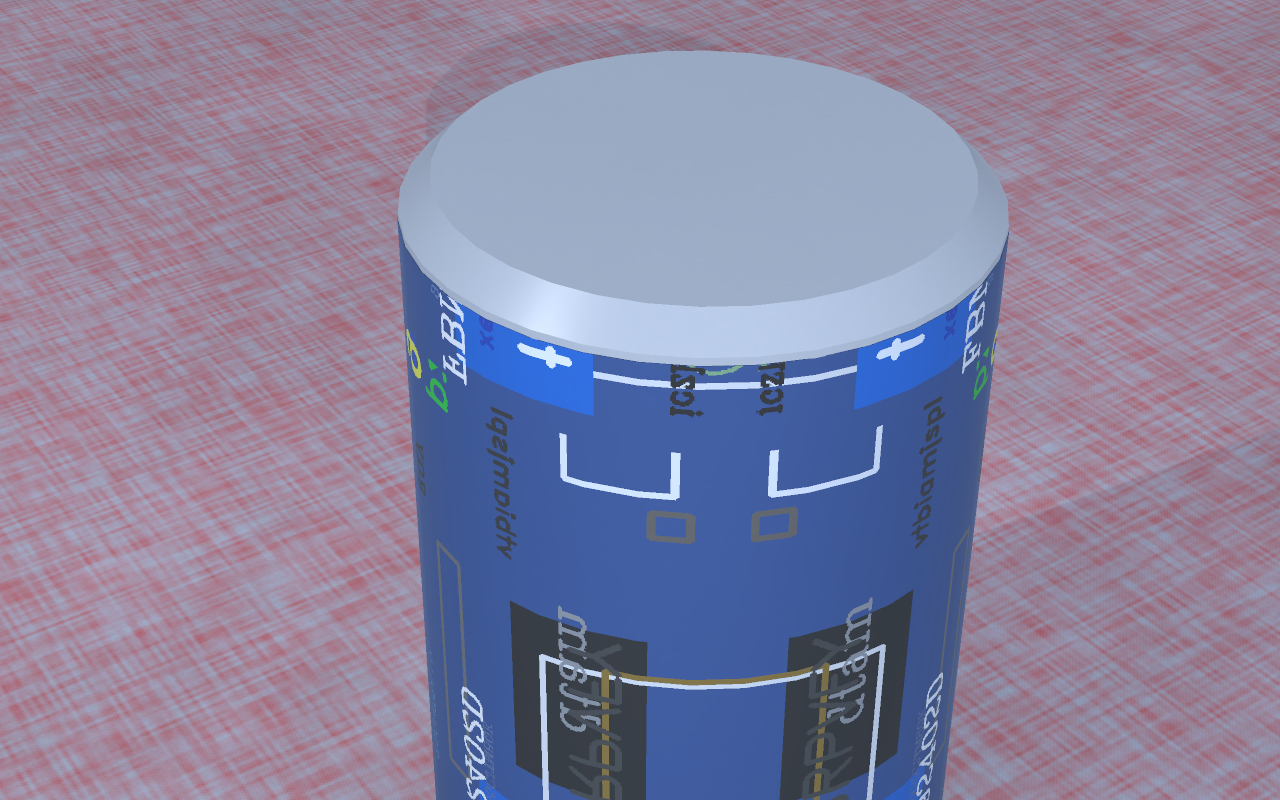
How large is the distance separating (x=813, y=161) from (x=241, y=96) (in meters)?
0.294

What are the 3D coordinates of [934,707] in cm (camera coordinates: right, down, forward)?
(3.9, 4.0, 27.7)

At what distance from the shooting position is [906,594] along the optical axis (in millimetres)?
257

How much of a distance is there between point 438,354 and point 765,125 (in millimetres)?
52

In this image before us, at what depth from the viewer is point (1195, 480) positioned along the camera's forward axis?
0.389 metres

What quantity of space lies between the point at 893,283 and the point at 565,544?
4.9 centimetres

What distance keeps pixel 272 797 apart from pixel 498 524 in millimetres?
92

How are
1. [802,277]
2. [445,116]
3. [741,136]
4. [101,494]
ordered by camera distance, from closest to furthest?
[802,277] < [741,136] < [101,494] < [445,116]

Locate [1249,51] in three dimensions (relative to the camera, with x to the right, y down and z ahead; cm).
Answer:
(15.8, -9.0, 54.6)

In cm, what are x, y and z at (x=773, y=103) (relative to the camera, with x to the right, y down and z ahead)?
(1.7, -3.8, 26.9)

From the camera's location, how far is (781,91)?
272 mm

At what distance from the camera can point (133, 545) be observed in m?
0.371

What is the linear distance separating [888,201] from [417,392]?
61 mm

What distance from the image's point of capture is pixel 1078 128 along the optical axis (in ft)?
1.668

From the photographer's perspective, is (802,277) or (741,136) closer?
(802,277)

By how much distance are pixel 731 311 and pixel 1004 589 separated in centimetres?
15.1

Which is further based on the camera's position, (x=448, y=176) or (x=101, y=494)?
(x=101, y=494)

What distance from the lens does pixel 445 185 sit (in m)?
0.250

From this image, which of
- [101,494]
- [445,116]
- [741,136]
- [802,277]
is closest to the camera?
[802,277]

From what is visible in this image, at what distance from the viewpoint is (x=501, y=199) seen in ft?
0.810

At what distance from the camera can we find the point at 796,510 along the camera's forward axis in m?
0.239

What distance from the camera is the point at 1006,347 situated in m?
0.426

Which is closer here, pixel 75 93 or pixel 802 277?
pixel 802 277
